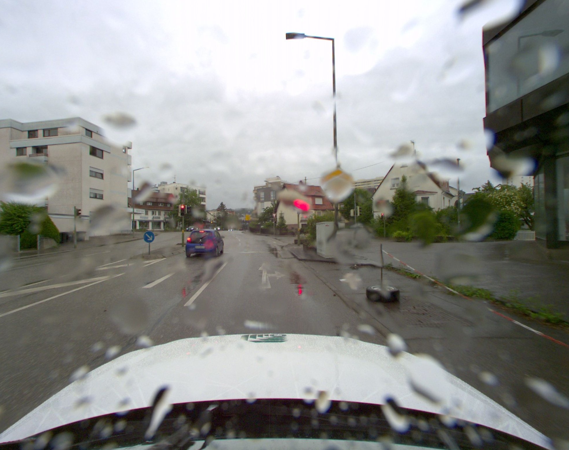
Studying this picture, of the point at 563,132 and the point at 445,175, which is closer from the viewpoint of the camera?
the point at 563,132

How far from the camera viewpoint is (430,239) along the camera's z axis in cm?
2127

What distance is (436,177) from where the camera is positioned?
3671 cm

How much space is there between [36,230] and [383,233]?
3502cm

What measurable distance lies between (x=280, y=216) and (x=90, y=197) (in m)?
27.9

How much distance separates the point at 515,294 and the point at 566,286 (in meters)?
1.82

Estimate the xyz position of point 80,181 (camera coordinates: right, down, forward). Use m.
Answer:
(-25.36, -5.34, 32.93)

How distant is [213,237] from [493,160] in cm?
1254

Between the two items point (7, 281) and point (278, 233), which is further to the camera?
point (278, 233)

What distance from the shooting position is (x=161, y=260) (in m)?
12.6

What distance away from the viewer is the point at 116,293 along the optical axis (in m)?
6.22

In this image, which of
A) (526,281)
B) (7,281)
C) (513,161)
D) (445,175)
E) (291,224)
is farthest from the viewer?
(291,224)

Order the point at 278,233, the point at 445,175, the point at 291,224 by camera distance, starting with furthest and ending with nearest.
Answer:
1. the point at 291,224
2. the point at 278,233
3. the point at 445,175

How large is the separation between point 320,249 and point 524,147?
7.58 m

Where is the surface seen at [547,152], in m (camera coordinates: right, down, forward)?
(7.54, -2.07, 8.88)

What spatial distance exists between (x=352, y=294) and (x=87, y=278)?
299 inches

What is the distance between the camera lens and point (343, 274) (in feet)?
28.4

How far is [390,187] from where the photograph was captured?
3916 centimetres

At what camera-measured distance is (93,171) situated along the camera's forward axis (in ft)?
115

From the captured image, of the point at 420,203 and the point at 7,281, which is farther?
the point at 420,203

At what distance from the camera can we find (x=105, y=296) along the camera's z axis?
19.6 ft

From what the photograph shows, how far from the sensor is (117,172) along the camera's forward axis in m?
42.0

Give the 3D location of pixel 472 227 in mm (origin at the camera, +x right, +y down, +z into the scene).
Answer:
(19370, 286, 31192)
